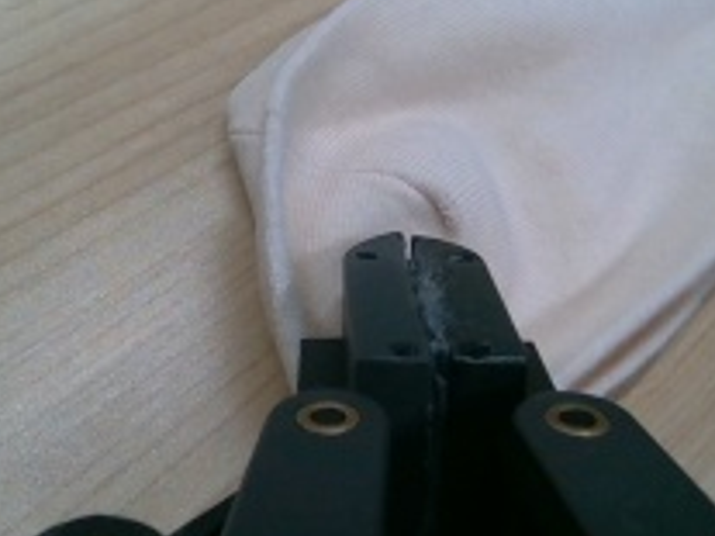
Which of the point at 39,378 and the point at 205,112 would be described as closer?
the point at 39,378

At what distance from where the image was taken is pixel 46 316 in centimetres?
10.2

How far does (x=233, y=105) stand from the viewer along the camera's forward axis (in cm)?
12.4

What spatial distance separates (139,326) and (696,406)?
0.092 m

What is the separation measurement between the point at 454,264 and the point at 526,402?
0.028 metres

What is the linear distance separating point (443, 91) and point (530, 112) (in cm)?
1.8

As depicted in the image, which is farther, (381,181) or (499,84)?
(499,84)

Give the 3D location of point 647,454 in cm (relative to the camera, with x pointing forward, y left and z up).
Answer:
(6.6, -2.6, -1.6)

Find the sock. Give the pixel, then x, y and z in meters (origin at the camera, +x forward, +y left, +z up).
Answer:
(564, 98), at (0.143, -0.039, 0.032)

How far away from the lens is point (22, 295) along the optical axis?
102mm

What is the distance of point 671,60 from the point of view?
16.3 centimetres

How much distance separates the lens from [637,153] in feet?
0.466

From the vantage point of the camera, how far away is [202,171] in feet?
0.395

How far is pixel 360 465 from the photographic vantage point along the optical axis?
64mm

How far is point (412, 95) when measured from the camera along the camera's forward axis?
4.93 inches

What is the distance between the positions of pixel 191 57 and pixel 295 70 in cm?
2.8

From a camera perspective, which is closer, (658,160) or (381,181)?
(381,181)

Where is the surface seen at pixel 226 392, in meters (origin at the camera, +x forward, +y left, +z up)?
(0.104, 0.018, -0.017)
